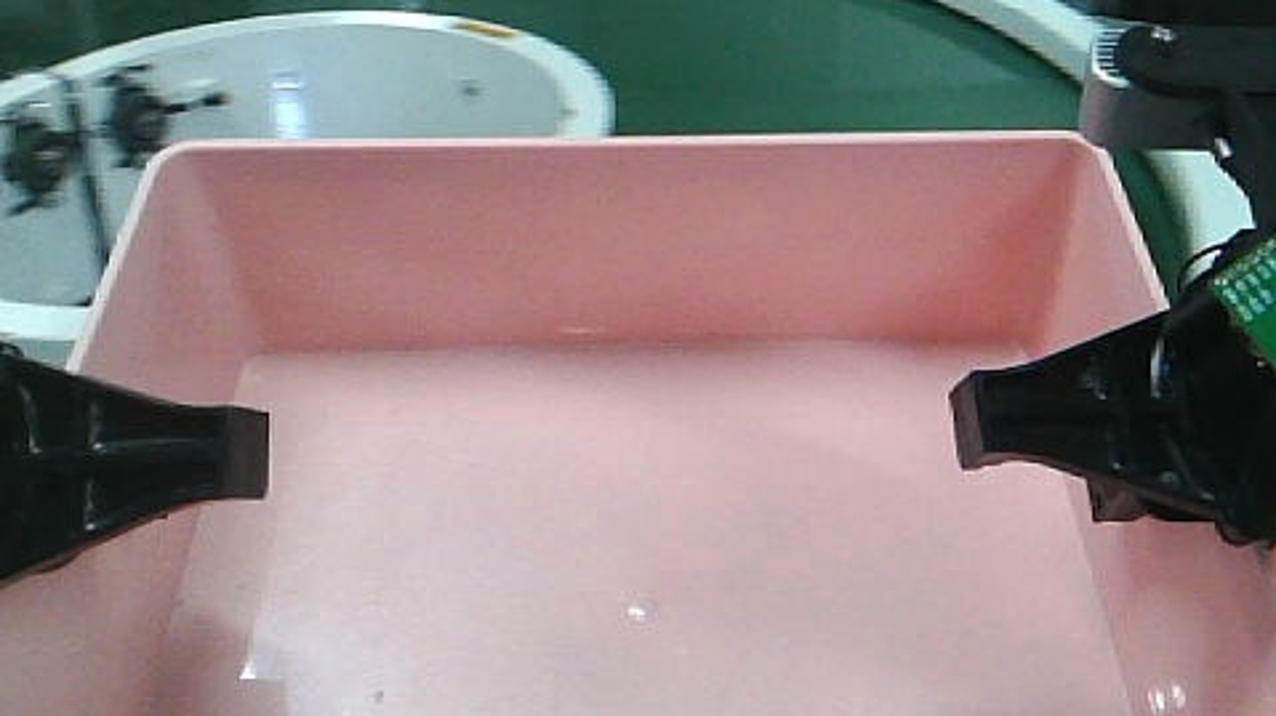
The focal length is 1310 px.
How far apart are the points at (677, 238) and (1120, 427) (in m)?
0.196
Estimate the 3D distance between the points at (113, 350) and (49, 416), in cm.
9.7
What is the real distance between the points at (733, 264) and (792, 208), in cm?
3.4
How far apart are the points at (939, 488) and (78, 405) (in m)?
0.281
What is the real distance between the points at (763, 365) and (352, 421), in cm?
15.3
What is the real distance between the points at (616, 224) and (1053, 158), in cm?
15.5
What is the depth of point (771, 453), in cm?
47.2
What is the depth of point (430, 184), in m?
0.449
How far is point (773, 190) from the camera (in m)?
0.460
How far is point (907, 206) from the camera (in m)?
0.467
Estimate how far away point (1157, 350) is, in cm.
32.8
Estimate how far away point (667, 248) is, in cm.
47.6
